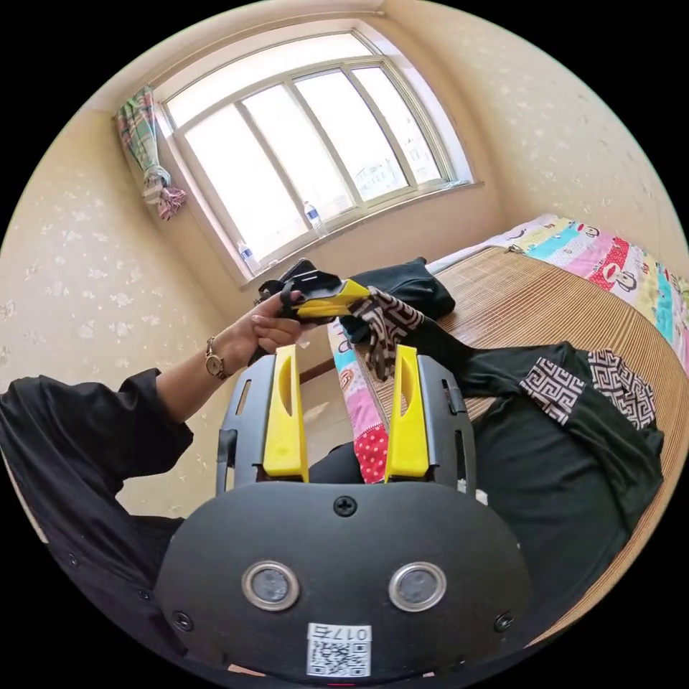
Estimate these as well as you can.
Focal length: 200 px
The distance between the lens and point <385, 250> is 123.4 cm.
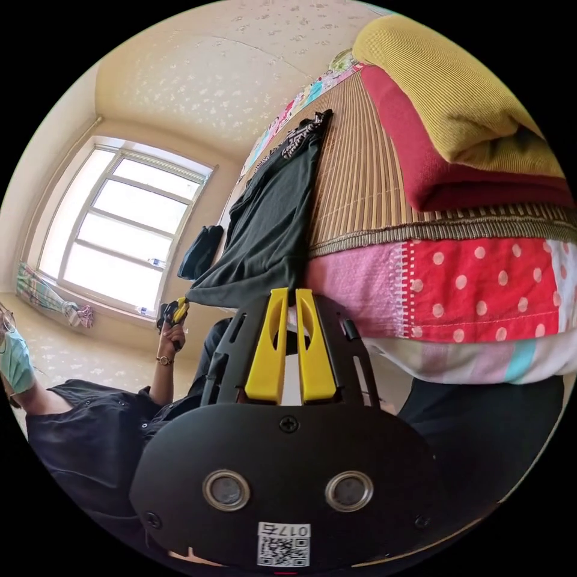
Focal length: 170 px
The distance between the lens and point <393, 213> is 11.3 cm.
